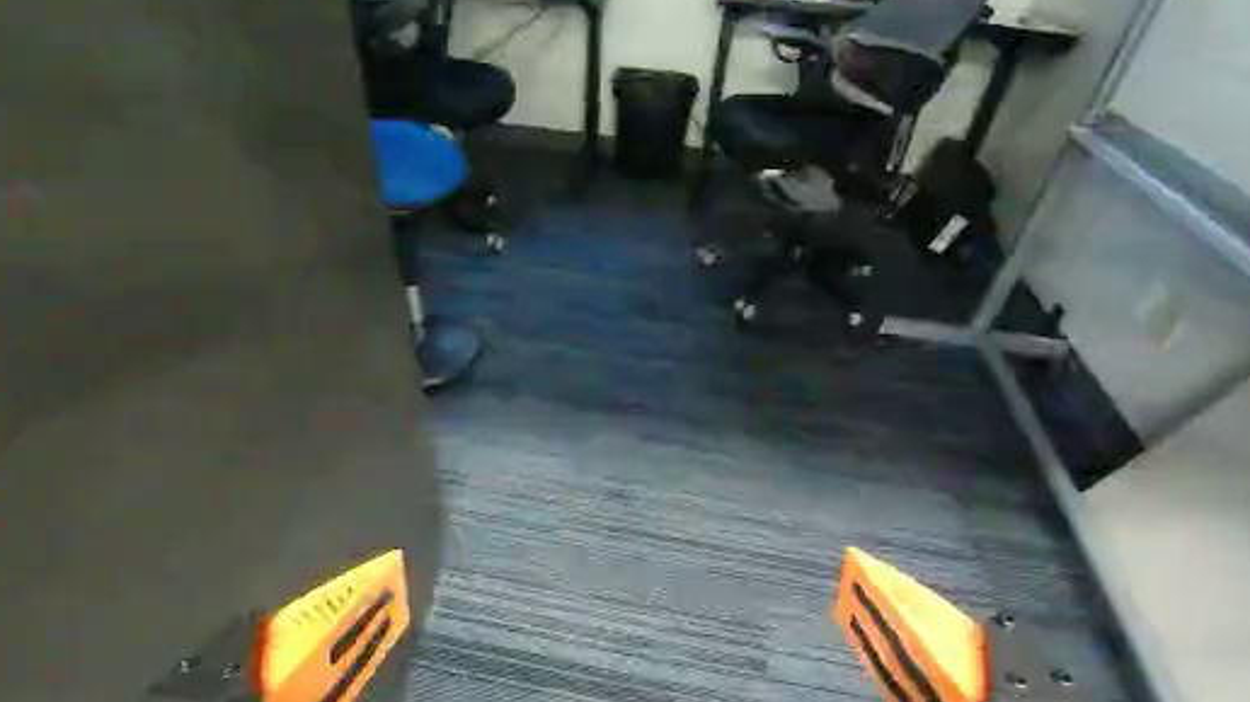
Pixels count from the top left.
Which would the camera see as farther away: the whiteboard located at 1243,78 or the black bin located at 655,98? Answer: The black bin lies farther out.
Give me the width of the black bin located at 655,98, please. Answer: I'd estimate 30.7 cm.
